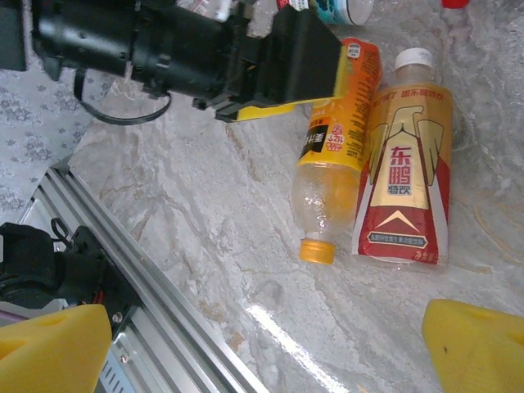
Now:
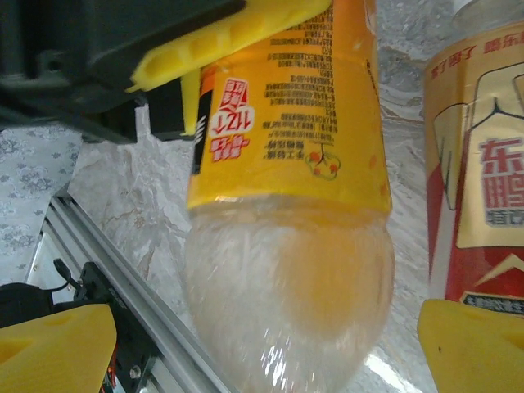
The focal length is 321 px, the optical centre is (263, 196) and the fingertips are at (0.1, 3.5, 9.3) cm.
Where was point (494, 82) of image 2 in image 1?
[403, 114]
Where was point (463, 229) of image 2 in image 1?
[375, 195]
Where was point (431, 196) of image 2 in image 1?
[362, 175]
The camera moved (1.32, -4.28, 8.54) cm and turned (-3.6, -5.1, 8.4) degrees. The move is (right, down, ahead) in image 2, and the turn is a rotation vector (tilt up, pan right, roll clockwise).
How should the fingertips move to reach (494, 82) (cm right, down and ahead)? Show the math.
Match in image 1: (403, 114)
Lens distortion: small
With the camera's turn undone = (403, 114) rotated by (3.6, 5.1, -8.4) degrees = (426, 65)
Shift in x = 426 - 494 = -68 px
Pixels from centre = 426 - 263 = 163 px
Depth = (focal length * move right - pixels from centre * move ahead) / shift = (321 * 1.32 - 163 * 8.54) / (-68) = (423.72 - 1392.02) / (-68) = -968.3 / (-68) = 14.2 cm
Right of the camera ~ 10.4 cm
Down from the camera ~ -5.1 cm
From the fingertips = (right, down, depth) - fingertips = (10.4, -5.1, 14.2) - (0.1, 3.5, 9.3) = (10.3, -8.6, 4.9) cm
Would the fingertips close on that exact spot? no
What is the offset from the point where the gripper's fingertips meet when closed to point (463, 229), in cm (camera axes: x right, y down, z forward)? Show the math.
Match in image 1: (375, 195)
Lens distortion: small
With the camera's turn undone = (375, 195) rotated by (3.6, 5.1, -8.4) degrees = (406, 155)
Shift in y = 155 - 229 = -74 px
Pixels from centre = 155 - 196 = -41 px
Depth = (focal length * move down - pixels from centre * move ahead) / shift = (321 * (-4.28) - (-41) * 8.54) / (-74) = (-1373.88 - (-350.14)) / (-74) = -1023.74 / (-74) = 13.8 cm
Right of the camera = (x - centre x) * depth / focal length = (463 - 263) * 13.8 / 321 = 8.6 cm
Down from the camera = (y - centre y) * depth / focal length = (229 - 196) * 13.8 / 321 = 1.4 cm
From the fingertips = (right, down, depth) - fingertips = (8.6, 1.4, 13.8) - (0.1, 3.5, 9.3) = (8.5, -2.1, 4.5) cm
Would the fingertips close on that exact spot? no
